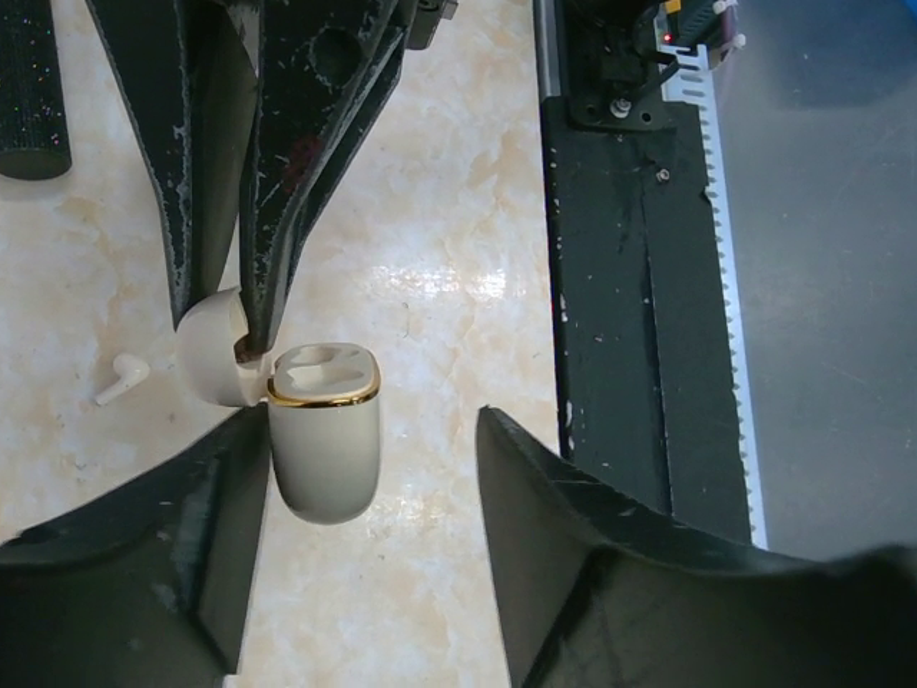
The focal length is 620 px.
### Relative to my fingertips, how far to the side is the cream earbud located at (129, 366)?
Maybe 12.4cm left.

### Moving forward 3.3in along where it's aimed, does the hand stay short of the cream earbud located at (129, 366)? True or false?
true

